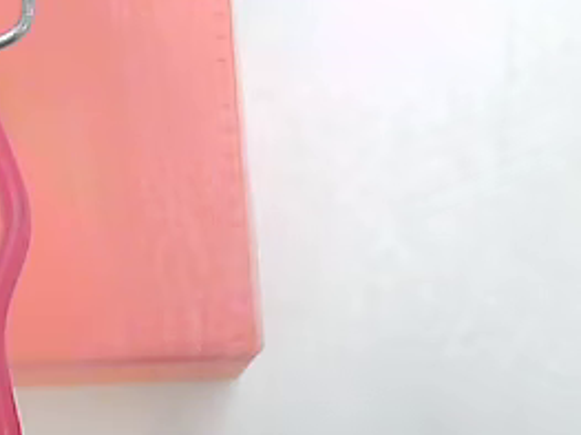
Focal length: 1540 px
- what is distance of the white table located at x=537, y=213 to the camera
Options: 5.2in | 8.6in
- 8.6in
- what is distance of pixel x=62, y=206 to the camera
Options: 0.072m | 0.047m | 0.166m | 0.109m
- 0.166m
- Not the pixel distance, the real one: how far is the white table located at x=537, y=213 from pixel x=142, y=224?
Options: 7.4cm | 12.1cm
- 7.4cm
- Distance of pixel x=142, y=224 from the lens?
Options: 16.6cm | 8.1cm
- 16.6cm
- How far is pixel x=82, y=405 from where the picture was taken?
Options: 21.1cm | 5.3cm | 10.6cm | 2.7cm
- 21.1cm
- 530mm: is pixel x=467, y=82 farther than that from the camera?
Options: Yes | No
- No
